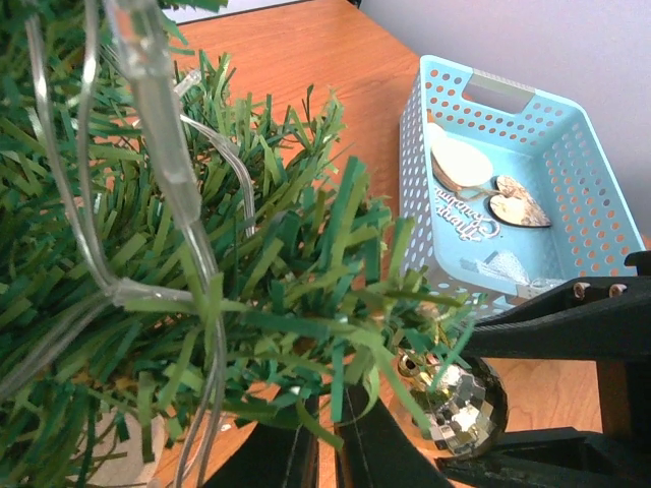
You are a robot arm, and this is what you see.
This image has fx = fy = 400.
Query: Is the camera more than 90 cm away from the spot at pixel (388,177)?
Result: no
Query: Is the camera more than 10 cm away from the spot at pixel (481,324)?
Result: yes
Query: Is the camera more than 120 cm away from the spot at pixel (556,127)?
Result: no
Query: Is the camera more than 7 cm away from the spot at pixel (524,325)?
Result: yes
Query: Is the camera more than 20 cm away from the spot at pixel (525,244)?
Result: yes
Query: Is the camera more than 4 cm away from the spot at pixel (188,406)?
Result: yes
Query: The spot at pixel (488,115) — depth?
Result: approx. 48.6 cm
